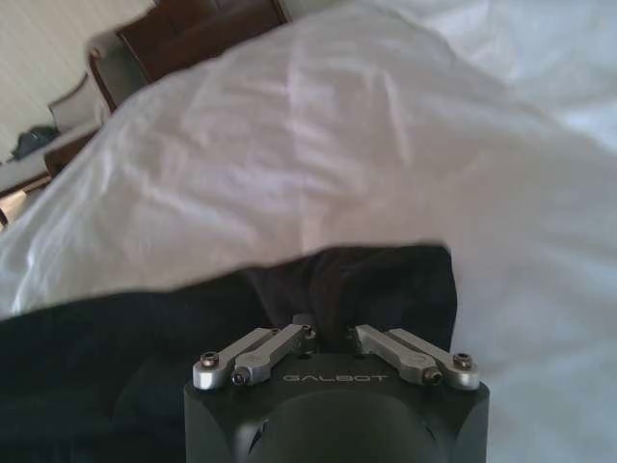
Estimate depth: the spot at [250, 166]. Round it. Don't use digits. fifty-five centimetres
Which is nearest the camera out of the spot at [133, 68] and the spot at [121, 117]? the spot at [121, 117]
Does the spot at [393, 70] lie beyond 30 centimetres of the camera? Yes or no? yes
Q: distance between the spot at [155, 241] and the spot at [517, 247]? Round it. Don't use digits. forty-three centimetres
how far is it the spot at [121, 117] to the spot at [250, 166]
Round it. Don't use digits. ninety-six centimetres
Along the viewing direction, how far away is the spot at [517, 247]? Round it. Don't use digits. twenty-five centimetres
If you measured straight from the spot at [393, 70] to the spot at [133, 68] with a ruler, what would you get? Round it. Don't use digits. three hundred four centimetres
Of the spot at [310, 52] and the spot at [155, 241], which sits deeper in the scene? the spot at [310, 52]
